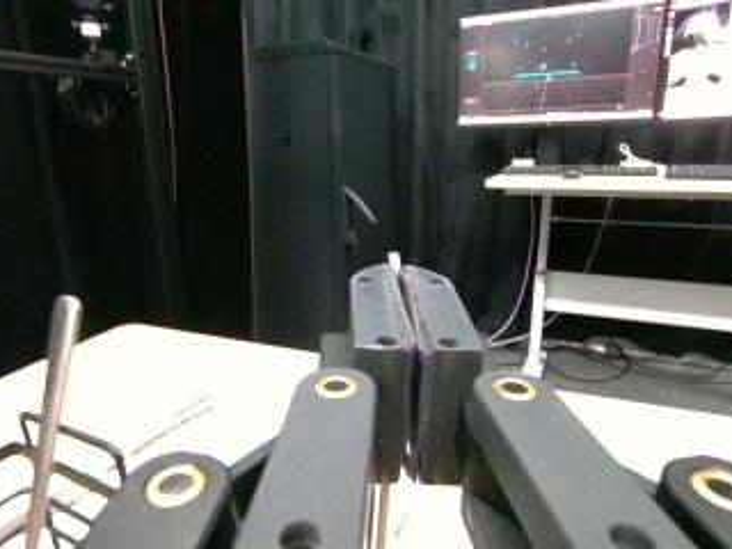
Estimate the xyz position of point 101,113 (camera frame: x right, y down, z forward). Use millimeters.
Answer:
(-731, -446, 1349)

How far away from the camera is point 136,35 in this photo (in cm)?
132.5

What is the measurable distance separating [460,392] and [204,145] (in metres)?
1.501

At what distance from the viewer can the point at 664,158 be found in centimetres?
166.3

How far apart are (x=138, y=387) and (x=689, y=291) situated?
64.42 inches

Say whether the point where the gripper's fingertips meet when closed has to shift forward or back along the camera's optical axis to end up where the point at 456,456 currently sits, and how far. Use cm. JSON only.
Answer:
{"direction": "back", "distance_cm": 3.3}

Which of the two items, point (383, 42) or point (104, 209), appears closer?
point (104, 209)

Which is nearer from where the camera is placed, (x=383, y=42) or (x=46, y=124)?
(x=46, y=124)

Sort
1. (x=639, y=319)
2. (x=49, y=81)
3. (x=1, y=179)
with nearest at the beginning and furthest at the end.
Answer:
(x=1, y=179) < (x=49, y=81) < (x=639, y=319)

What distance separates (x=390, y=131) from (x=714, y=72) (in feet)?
3.410

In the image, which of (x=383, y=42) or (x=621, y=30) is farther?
(x=383, y=42)

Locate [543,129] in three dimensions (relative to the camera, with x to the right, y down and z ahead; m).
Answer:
(0.607, -0.498, 1.717)

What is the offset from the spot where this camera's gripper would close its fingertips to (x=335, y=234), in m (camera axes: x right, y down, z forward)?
(-0.105, -0.134, 1.478)

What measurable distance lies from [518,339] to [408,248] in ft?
1.929

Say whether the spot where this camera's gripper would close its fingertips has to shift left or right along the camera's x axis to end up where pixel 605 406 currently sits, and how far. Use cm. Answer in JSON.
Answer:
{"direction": "right", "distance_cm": 21.2}

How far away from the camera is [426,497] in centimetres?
34.9

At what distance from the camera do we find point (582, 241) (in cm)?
182.5

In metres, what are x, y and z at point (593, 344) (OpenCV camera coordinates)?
(0.887, 0.273, 1.956)

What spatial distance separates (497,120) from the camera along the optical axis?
1.682 metres

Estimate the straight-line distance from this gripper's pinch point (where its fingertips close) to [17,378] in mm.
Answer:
599

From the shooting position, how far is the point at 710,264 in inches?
65.93

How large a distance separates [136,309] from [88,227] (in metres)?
0.300

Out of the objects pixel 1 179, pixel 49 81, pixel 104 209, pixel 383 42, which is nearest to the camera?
pixel 1 179

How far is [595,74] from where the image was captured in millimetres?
1541

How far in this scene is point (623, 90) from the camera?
1522 millimetres

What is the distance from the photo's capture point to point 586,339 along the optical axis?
200.3 cm

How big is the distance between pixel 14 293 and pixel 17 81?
1.696 feet
